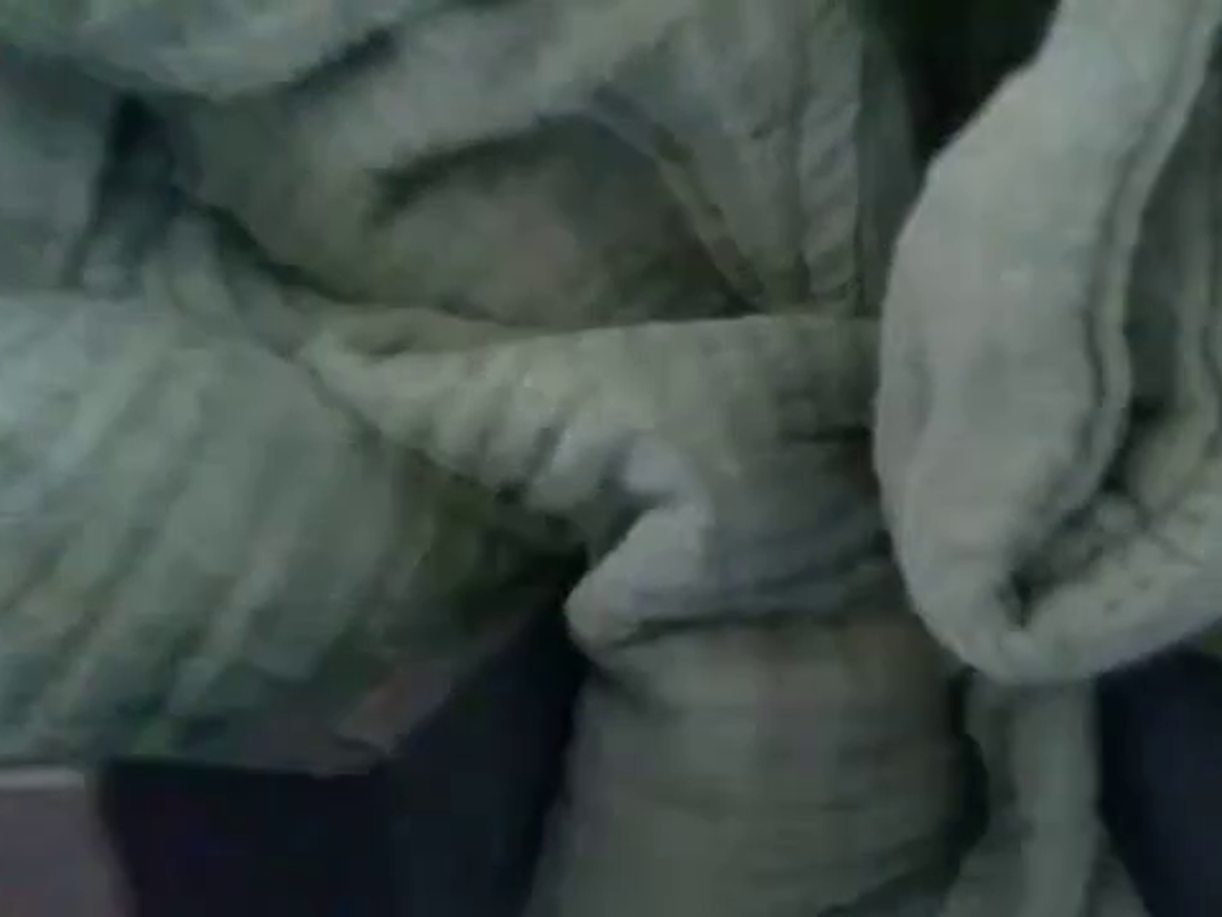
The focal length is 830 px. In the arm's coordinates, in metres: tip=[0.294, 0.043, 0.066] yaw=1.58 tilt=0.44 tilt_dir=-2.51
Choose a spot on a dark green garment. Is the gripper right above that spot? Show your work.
Dark green garment: at (762, 587)
Spot straight below the gripper: (814, 601)
Offset right in the image ≈ -0.001 m
Offset up in the image ≈ 0.006 m
Image right, in the arm's axes = (cos(yaw), sin(yaw)) = (cos(1.58), sin(1.58)) = (-0.009, 1.000)
Image up, in the arm's axes = (-sin(yaw), cos(yaw)) = (-1.000, -0.009)
Move = offset right × image right + offset up × image up = -0.001 × (-0.009, 1.000) + 0.006 × (-1.000, -0.009) = (-0.006, -0.001) m
Target = tip + move = (0.294, 0.043) + (-0.006, -0.001) = (0.288, 0.042) m
Length of the move = √((-0.006)² + (-0.001)²) = 0.006 m
Lined up (within 0.02 m)? 0.006 < 0.02, so yes
